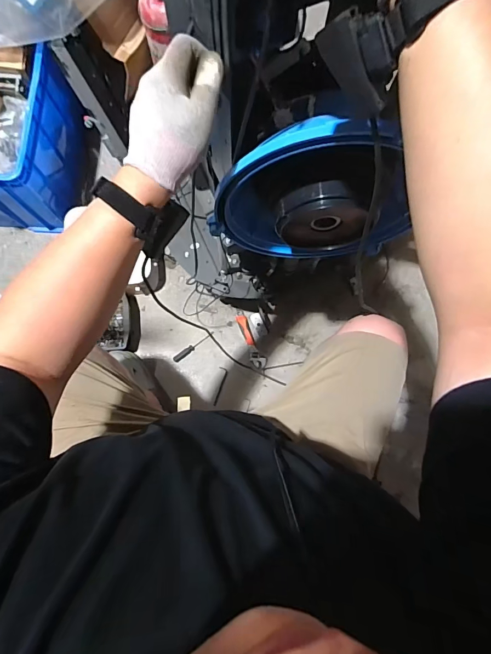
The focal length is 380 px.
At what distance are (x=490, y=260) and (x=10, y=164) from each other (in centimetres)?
105.8

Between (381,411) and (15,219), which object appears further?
(15,219)

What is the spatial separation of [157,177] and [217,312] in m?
0.777

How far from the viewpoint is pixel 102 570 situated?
208 mm

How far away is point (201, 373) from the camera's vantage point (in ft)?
3.620

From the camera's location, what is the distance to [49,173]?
3.459 ft

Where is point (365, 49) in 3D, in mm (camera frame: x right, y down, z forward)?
(82, -191, 259)

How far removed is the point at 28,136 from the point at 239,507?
1.030m

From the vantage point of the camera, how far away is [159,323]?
3.703 ft

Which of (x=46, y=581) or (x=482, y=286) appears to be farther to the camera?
(x=482, y=286)

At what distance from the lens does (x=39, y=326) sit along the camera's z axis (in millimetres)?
350

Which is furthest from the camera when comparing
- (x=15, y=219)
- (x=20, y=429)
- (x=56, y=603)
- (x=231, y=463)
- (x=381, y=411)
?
(x=15, y=219)

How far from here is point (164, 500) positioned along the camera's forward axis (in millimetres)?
263

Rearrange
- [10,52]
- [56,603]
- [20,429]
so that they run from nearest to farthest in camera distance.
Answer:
[56,603]
[20,429]
[10,52]

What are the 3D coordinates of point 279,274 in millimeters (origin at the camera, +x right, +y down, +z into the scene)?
(91, -140, 1005)

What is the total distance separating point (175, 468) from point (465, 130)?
315mm

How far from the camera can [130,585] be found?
20.3 centimetres

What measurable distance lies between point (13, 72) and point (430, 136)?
115.3cm

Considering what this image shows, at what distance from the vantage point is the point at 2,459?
0.902 feet

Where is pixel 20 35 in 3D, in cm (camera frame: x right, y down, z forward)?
(-53.8, -69.8, 90.1)

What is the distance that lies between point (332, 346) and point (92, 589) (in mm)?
523

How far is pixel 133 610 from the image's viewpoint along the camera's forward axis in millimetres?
192
